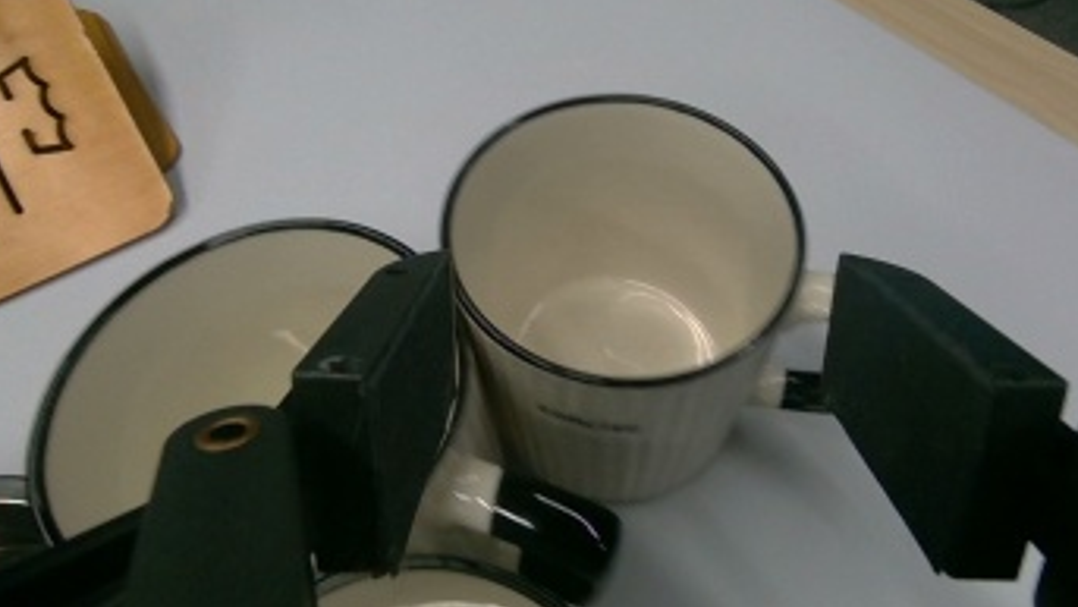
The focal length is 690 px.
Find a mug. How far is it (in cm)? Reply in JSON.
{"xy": [623, 237], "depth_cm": 23.1}
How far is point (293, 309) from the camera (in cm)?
18.3
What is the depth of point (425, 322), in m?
0.086
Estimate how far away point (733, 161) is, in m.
0.182
